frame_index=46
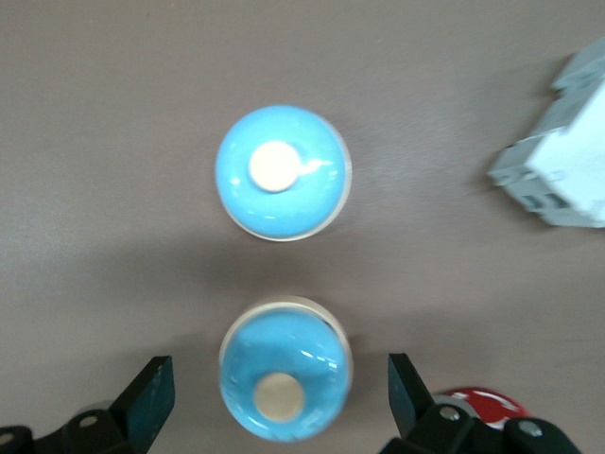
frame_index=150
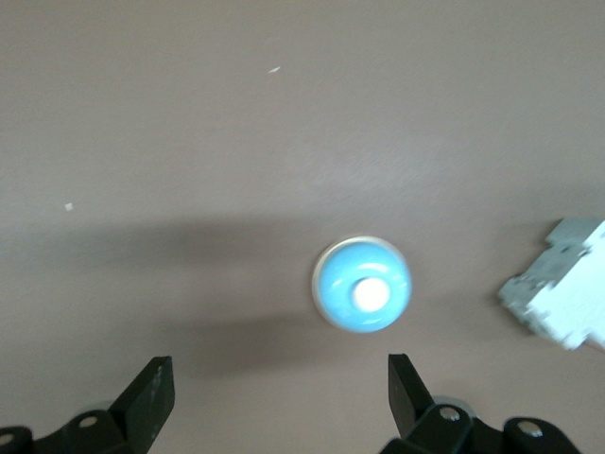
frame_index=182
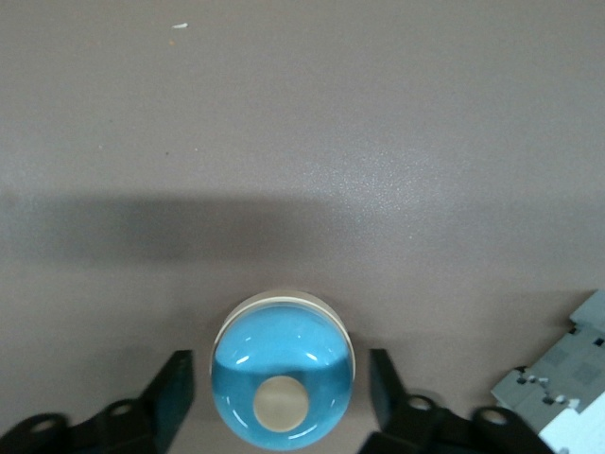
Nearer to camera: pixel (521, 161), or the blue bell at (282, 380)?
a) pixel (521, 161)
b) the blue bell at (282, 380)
b
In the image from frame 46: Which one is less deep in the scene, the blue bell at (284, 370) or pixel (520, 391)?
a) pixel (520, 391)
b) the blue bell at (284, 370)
b
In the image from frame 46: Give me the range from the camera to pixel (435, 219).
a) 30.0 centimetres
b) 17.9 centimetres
b
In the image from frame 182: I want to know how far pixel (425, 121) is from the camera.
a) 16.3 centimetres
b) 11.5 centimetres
a
